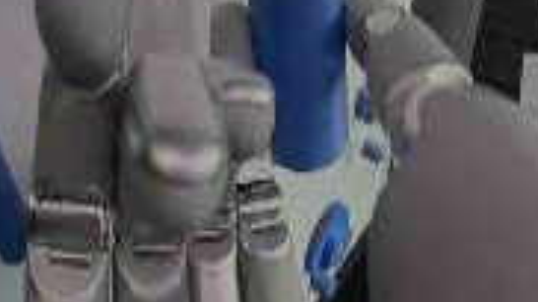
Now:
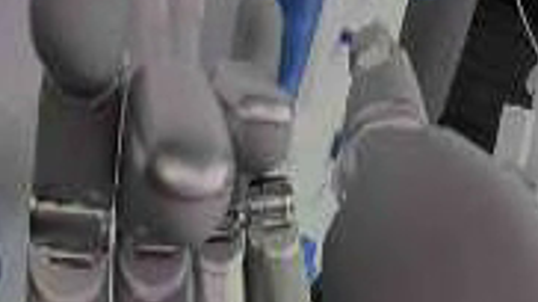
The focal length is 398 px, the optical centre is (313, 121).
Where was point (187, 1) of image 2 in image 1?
out of view
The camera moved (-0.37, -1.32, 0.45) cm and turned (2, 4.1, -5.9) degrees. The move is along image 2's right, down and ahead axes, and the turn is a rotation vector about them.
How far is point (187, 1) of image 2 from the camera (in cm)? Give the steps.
Match in image 1: out of view, so can't triangulate
Depth by eye ~ 14.8 cm
